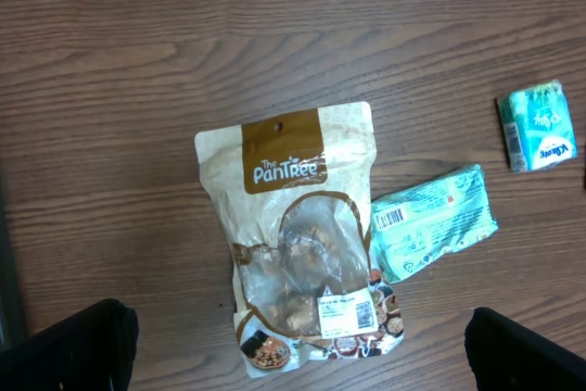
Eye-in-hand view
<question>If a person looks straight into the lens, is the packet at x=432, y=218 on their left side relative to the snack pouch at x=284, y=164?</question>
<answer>yes</answer>
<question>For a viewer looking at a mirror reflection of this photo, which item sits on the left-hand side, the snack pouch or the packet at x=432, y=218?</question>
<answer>the packet</answer>
